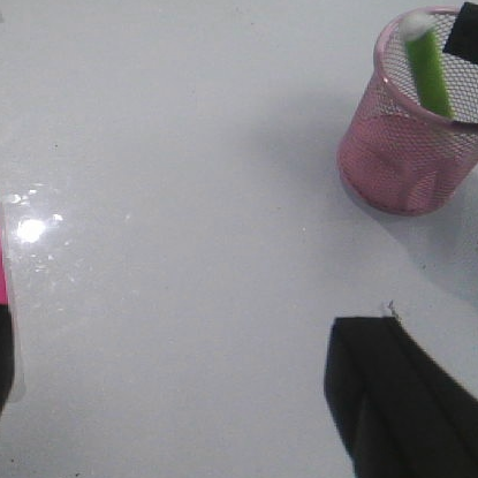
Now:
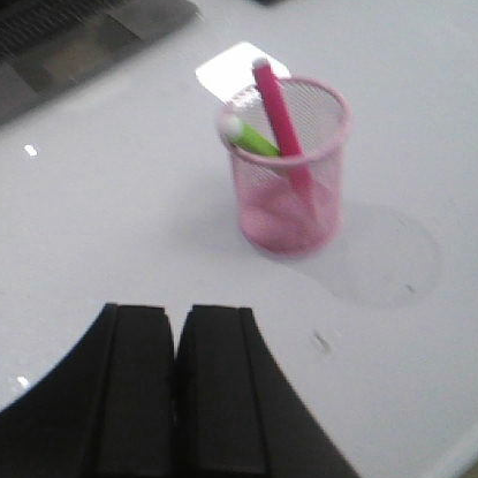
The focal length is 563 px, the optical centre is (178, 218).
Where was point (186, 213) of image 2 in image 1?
[281, 121]
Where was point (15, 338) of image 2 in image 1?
[65, 202]
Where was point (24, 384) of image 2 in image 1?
[66, 255]
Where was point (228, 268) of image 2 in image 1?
[313, 201]
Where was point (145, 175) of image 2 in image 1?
[245, 60]
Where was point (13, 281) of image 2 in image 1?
[73, 137]
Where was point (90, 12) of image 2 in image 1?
out of view
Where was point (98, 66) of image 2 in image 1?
out of view
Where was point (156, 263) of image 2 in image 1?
[234, 168]
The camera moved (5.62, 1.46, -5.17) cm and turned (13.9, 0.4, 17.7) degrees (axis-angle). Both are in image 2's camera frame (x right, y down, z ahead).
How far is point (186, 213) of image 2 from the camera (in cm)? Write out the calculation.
Same point in image 1: (281, 121)
Lens distortion: small
With the camera's turn undone = (281, 121) rotated by (-13.9, -0.4, -17.7) degrees = (262, 231)
Shift in x = 262 - 186 = 76 px
Pixels from centre = 262 - 178 = 84 px
Depth = (focal length × move right - pixels from centre × move ahead) / shift = (563 × 5.62 - 84 × (-5.17)) / 76 = (3164.06 - (-434.28)) / 76 = 3598.34 / 76 = 47.3 cm
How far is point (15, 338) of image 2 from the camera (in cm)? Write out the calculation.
Same point in image 1: (65, 202)
Lens distortion: small
With the camera's turn undone = (65, 202) rotated by (-13.9, -0.4, -17.7) degrees = (79, 376)
Shift in x = 79 - 15 = 64 px
Pixels from centre = 79 - 178 = -99 px
Depth = (focal length × move right - pixels from centre × move ahead) / shift = (563 × 5.62 - (-99) × (-5.17)) / 64 = (3164.06 - 511.83) / 64 = 2652.23 / 64 = 41.4 cm
